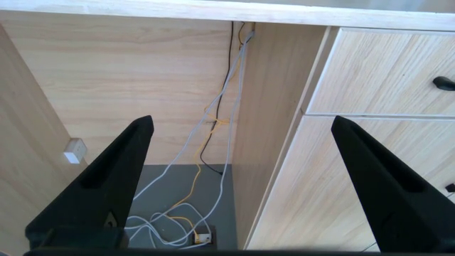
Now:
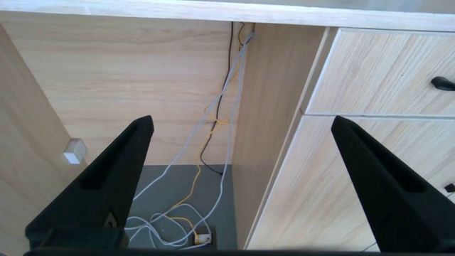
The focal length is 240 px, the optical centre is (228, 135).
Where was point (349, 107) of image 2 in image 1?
[350, 107]
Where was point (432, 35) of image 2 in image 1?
[434, 35]
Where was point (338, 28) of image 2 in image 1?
[339, 27]
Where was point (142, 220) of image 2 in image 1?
[142, 220]
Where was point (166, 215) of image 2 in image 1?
[166, 214]
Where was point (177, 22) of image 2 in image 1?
[177, 21]
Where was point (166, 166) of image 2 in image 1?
[166, 166]
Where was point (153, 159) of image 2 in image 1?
[153, 159]
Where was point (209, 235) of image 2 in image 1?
[209, 235]
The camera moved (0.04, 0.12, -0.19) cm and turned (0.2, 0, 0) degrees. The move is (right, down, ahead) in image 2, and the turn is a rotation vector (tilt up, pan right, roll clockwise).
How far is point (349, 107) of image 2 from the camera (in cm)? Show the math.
Match in image 1: (350, 107)
Lens distortion: small
Without the rotation = (350, 107) rotated by (-0.2, 0, 0) degrees = (350, 108)
Parallax in x = 350 - 349 = 1 px, too small to triangulate
Estimated depth ≈ 37.1 cm
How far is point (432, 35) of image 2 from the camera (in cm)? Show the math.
Match in image 1: (434, 35)
Lens distortion: small
Without the rotation = (434, 35) rotated by (-0.2, 0, 0) degrees = (434, 36)
Parallax in x = 434 - 432 = 2 px, too small to triangulate
Estimated depth ≈ 29.8 cm
